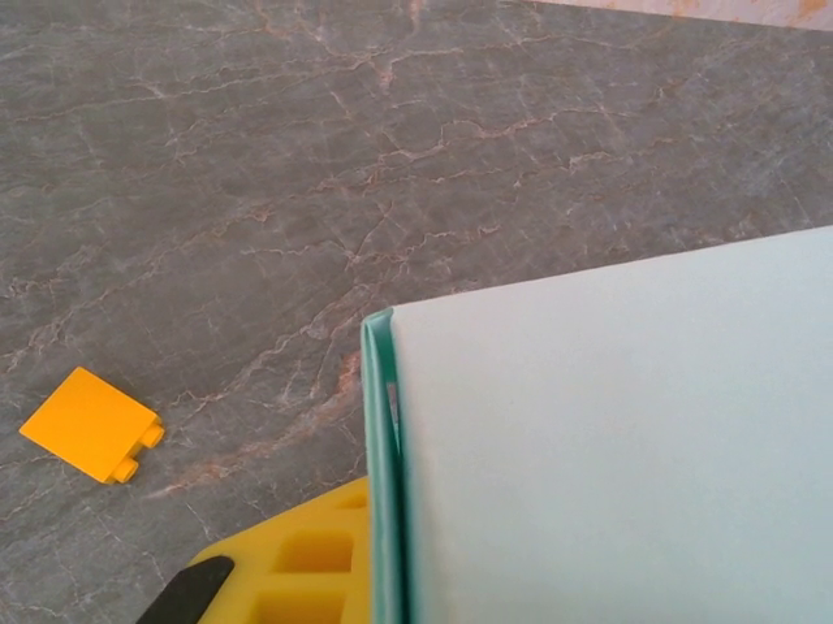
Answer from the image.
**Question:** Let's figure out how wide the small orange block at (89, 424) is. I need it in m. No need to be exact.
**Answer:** 0.04 m.

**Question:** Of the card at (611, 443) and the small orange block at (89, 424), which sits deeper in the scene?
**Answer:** The small orange block.

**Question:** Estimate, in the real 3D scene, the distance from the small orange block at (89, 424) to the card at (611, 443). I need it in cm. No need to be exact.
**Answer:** 22 cm.

